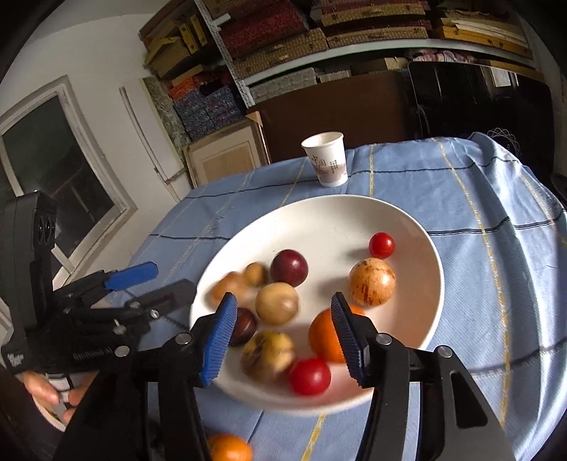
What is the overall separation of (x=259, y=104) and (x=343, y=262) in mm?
1203

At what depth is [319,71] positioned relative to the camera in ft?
3.060

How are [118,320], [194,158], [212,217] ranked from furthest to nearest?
[194,158], [212,217], [118,320]

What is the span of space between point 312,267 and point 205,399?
189mm

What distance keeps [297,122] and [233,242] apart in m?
1.044

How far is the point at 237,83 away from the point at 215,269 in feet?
4.114

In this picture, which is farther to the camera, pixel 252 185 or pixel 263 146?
pixel 263 146

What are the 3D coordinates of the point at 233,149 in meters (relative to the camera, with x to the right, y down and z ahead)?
(-0.325, -0.575, 1.251)

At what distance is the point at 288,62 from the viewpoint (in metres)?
0.866

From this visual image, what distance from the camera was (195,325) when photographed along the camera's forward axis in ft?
0.289

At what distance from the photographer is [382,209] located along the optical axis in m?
0.235

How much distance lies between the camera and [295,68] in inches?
36.85

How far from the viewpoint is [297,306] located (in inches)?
7.50

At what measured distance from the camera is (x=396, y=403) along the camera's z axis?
43mm

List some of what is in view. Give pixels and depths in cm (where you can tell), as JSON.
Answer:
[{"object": "paper cup", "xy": [328, 159], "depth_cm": 33.5}, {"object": "orange", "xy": [228, 448]}, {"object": "round tan fruit", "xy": [276, 303], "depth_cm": 18.7}, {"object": "white plate", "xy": [337, 227], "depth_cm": 27.4}, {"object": "orange-brown fruit", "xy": [230, 283], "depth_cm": 22.4}]

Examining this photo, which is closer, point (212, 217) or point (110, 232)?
point (212, 217)

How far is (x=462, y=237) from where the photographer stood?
194 millimetres

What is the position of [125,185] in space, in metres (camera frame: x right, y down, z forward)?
(-1.017, -0.359, 1.086)
